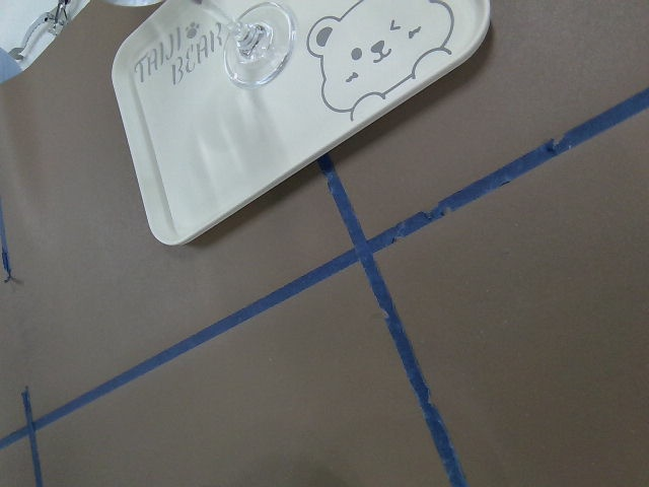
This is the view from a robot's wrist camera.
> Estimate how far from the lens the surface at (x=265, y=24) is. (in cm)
About 37.5 cm.
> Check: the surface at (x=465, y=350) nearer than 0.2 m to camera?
No
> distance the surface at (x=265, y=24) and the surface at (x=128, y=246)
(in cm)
About 22.9 cm, straight-line.
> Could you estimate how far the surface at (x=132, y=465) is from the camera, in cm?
Approximately 39.6 cm.
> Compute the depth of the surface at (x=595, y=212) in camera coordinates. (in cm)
The camera is 25.3 cm from the surface at (x=595, y=212).
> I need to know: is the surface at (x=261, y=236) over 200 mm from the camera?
Yes
